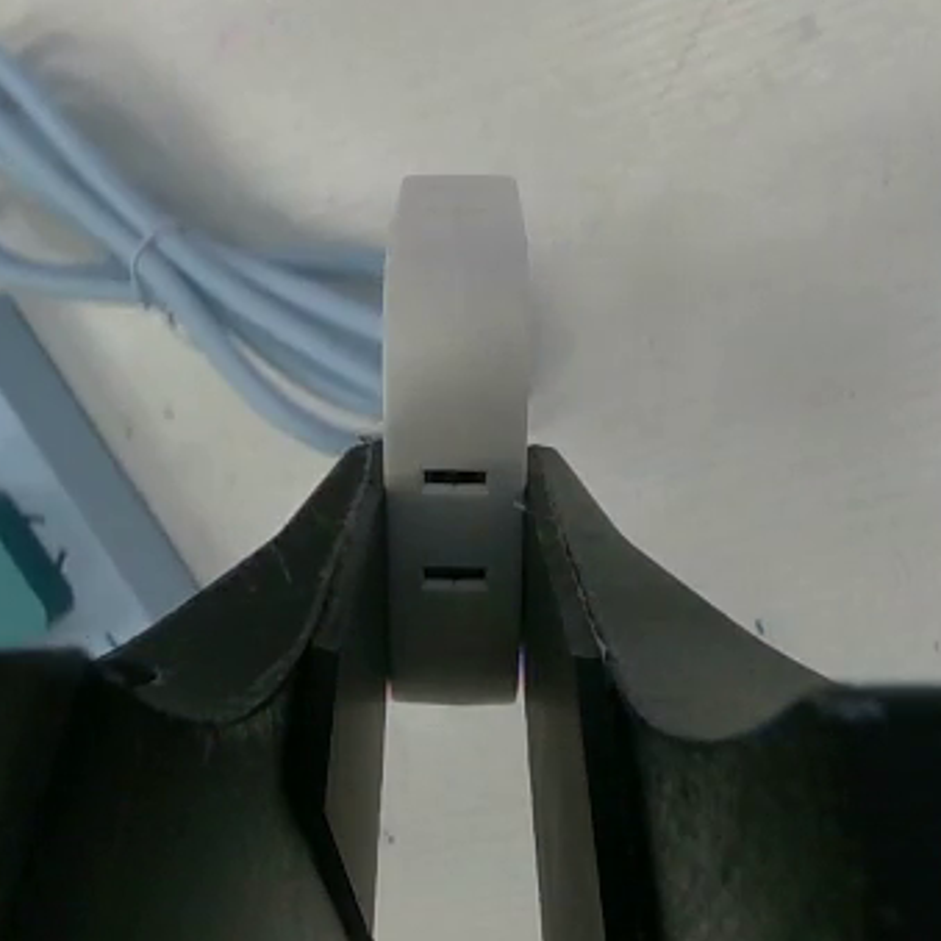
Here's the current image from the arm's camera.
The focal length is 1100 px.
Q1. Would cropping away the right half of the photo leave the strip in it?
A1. Yes

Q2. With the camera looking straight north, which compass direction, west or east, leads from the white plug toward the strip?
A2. West

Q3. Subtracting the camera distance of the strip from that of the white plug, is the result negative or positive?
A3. Negative

